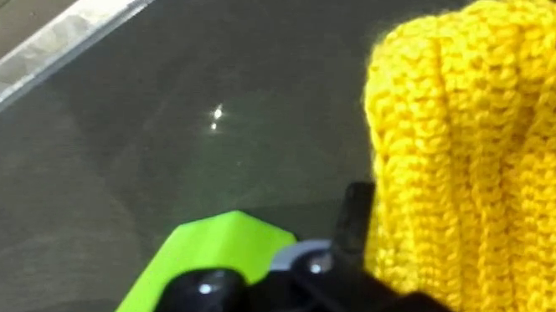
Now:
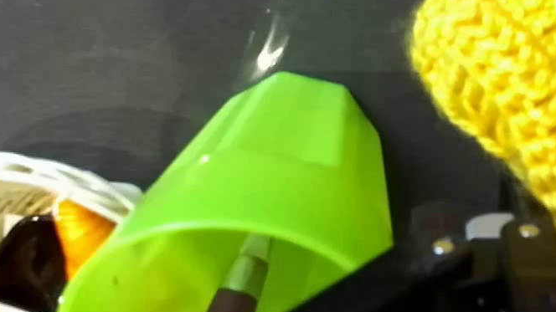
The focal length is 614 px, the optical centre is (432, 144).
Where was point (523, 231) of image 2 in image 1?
on the gripper
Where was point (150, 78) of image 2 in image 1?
[102, 275]
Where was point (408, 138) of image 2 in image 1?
hidden
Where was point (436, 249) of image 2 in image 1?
on the gripper
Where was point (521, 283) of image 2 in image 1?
on the gripper
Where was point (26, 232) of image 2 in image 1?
out of view
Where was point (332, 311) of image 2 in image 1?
on the gripper
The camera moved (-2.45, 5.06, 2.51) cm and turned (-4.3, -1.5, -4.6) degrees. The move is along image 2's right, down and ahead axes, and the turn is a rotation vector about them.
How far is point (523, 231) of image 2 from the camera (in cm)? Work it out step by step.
Match in image 1: it moves with the camera, so can't triangulate
Estimated depth ≈ 12.7 cm
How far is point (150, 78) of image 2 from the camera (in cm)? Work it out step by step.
Match in image 1: (102, 275)
Lens distortion: small
With the camera's turn undone = (102, 275) rotated by (4.3, 1.5, 4.6) degrees = (119, 201)
Disparity in y = 201 - 78 = 123 px
Pixels from centre = 201 - 144 = 57 px
Depth = (focal length * move down - pixels from centre * move ahead) / disparity = (614 * 5.06 - 57 * 2.51) / 123 = (3106.84 - 143.07) / 123 = 2963.77 / 123 = 24.1 cm
